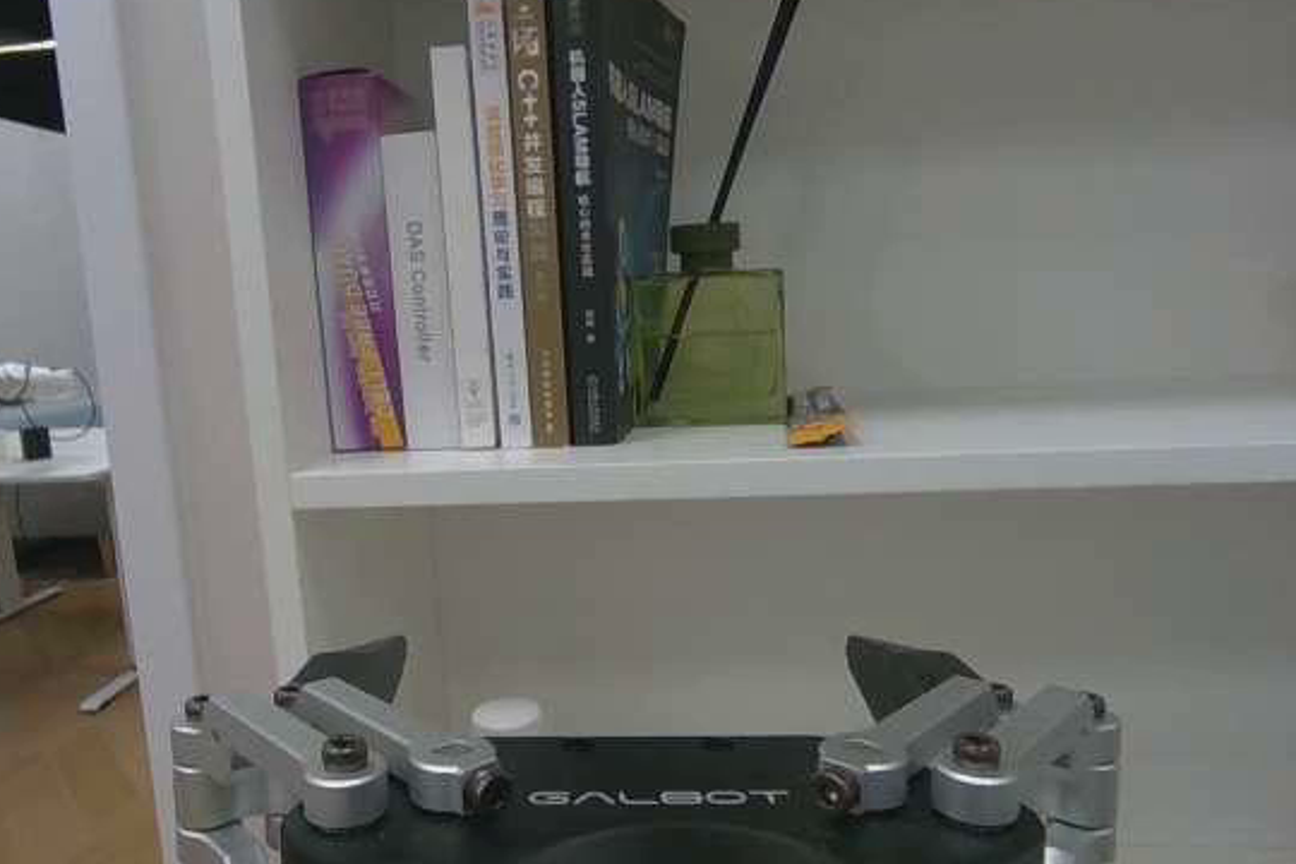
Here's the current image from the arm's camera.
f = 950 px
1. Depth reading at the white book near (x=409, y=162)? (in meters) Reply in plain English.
0.496 meters, roughly.
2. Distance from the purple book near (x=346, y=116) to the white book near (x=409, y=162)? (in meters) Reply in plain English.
Somewhere around 0.042 meters.
